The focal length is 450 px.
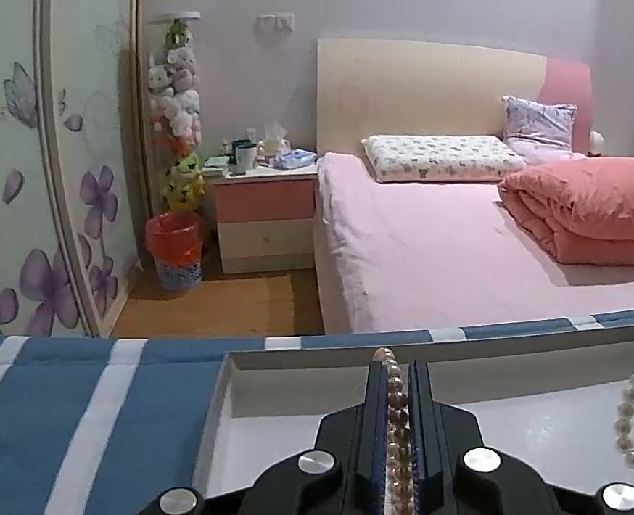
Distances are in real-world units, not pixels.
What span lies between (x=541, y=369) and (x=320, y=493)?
260 mm

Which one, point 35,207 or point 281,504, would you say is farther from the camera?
point 35,207

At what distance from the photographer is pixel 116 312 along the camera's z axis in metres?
1.722

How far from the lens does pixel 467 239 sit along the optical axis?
1.247m

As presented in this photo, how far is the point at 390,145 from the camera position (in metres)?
1.877

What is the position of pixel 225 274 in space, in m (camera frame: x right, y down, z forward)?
(-0.420, 0.076, 2.029)

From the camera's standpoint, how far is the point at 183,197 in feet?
6.482

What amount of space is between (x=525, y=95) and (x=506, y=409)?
2.159 m

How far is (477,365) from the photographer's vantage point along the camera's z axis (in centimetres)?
28.0

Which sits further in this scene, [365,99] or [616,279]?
[365,99]

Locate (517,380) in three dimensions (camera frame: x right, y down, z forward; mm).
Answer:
(135, 85, 276)

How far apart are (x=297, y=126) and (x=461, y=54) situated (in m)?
0.867

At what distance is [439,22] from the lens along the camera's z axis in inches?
75.18

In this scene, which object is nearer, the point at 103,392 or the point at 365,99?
the point at 103,392

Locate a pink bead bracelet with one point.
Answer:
(396,444)

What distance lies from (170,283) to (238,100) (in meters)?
0.900

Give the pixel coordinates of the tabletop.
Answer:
[1, 444]

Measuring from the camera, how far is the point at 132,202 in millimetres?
1989

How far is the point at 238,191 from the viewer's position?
187.4 centimetres
